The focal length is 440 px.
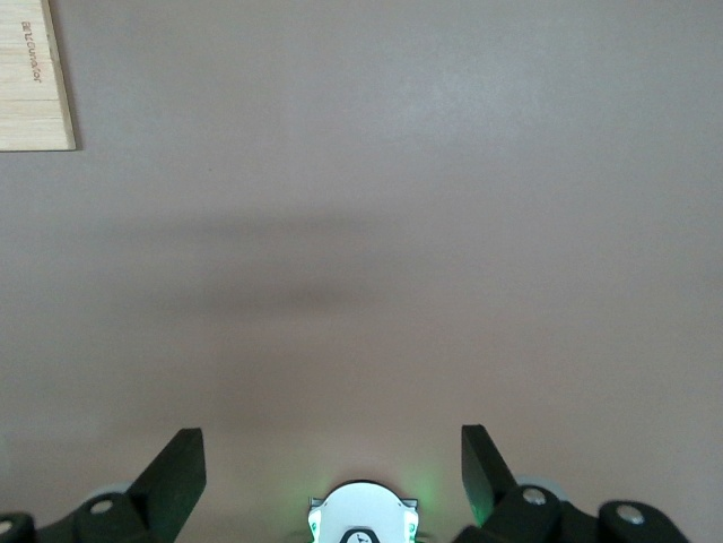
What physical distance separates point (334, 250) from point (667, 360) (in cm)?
52.6

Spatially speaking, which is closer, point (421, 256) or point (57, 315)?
point (421, 256)

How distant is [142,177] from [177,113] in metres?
0.102

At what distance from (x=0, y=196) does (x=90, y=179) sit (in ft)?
0.456

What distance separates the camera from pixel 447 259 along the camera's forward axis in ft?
2.048

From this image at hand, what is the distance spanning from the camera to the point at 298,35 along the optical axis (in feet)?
1.806

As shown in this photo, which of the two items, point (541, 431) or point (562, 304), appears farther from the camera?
point (541, 431)

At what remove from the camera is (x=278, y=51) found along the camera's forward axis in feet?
1.827

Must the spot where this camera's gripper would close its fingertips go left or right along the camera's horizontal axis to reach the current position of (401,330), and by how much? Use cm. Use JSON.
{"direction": "right", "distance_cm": 6.7}

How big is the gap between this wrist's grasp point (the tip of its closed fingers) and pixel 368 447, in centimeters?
59.6

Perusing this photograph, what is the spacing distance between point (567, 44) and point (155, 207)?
58.9 centimetres

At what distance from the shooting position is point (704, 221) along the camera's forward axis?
0.595 m

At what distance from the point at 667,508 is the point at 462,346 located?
0.463 m

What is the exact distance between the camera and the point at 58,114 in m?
0.575

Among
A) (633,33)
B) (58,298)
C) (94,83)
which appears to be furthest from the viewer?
(58,298)

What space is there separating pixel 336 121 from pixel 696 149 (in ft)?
1.564

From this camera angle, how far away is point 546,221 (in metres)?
0.604

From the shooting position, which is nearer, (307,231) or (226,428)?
(307,231)

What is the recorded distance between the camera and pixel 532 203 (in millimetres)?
598

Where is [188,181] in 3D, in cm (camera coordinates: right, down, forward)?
(-24.5, -12.8, 60.7)

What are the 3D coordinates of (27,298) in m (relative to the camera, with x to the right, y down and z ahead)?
(-0.517, 0.038, 0.665)

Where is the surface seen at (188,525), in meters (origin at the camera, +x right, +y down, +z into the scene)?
(-0.315, 0.451, 0.775)

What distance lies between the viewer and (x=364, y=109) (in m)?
0.572

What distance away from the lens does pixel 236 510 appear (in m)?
0.762

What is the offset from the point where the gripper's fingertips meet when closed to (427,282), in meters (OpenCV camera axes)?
(0.102, -0.047, 0.471)

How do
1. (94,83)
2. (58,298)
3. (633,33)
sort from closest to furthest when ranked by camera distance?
1. (633,33)
2. (94,83)
3. (58,298)

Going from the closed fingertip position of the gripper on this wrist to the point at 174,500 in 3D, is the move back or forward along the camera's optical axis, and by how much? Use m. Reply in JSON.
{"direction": "back", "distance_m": 0.037}
